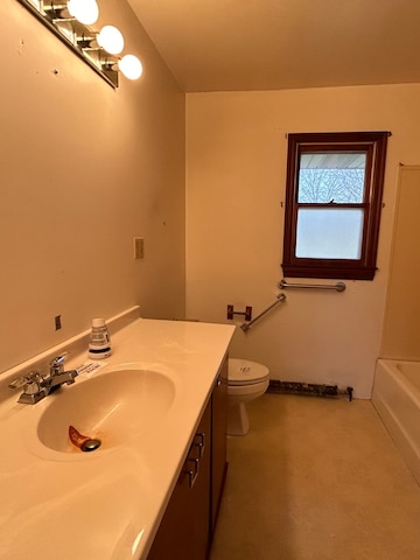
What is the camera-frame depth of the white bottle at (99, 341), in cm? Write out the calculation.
Opposite edges: (99, 318), (99, 359)
Physical size across the view ≈ 15.2 cm
Size in pixels = 359 − 318 = 41 px
Focal length ≈ 300 px
Depth = focal length × physical size / size in pixels = 300 × 15.2 / 41 = 111.2 cm
